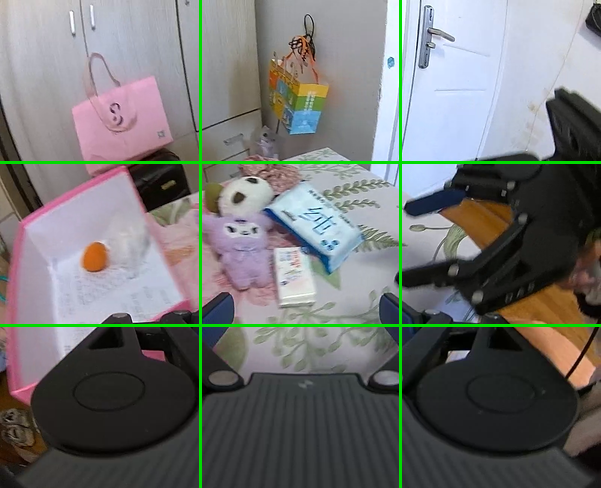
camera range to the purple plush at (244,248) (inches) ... 13.0
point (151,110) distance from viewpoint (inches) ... 30.2
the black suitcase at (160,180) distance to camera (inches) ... 32.5
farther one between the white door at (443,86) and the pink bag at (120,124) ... white door
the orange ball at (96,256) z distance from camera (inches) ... 12.8
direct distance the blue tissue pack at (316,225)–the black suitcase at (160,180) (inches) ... 27.0
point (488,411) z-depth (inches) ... 1.6
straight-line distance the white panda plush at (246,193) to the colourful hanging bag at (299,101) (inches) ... 23.4
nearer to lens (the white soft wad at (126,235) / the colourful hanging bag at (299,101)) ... white soft wad
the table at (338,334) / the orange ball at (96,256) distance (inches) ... 13.8
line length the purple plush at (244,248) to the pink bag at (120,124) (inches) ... 29.4
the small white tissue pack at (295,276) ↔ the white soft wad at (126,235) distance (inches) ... 9.7
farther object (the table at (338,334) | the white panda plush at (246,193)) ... white panda plush
